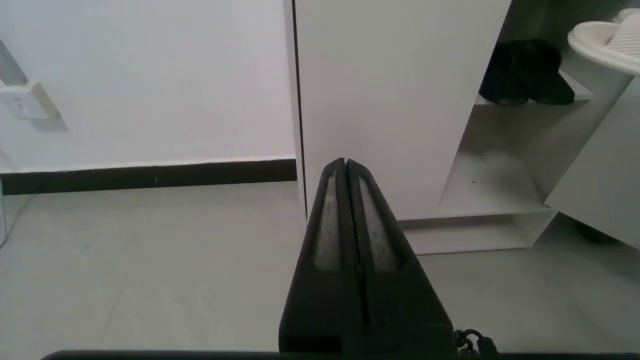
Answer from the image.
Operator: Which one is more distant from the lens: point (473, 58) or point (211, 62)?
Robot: point (211, 62)
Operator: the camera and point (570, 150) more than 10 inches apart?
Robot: yes
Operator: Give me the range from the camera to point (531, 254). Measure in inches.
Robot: 28.7
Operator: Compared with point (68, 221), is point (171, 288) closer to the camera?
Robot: yes
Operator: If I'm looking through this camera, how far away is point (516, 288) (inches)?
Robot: 26.4
